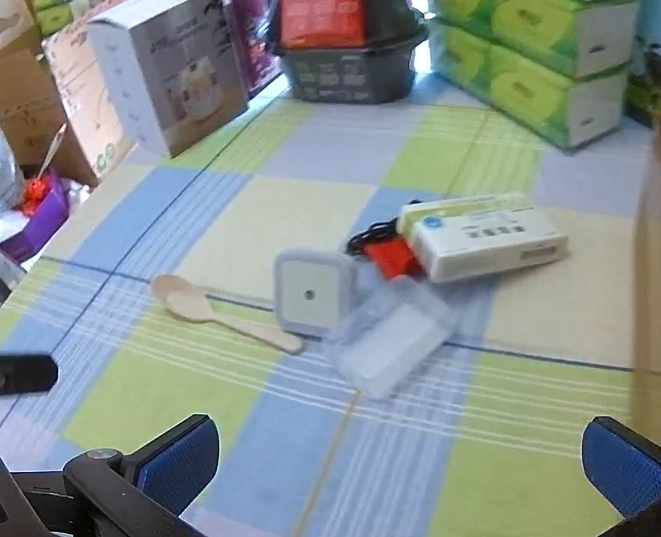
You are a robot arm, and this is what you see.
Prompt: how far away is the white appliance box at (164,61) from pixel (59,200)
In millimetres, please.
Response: 677 millimetres

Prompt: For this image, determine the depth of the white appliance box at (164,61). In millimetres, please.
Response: 597 millimetres

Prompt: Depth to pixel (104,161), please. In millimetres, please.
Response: 1318 millimetres

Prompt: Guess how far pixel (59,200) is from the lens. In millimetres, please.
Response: 1132 millimetres

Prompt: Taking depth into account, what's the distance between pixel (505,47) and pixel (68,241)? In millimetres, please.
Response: 529 millimetres

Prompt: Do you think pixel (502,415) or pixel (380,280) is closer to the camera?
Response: pixel (502,415)

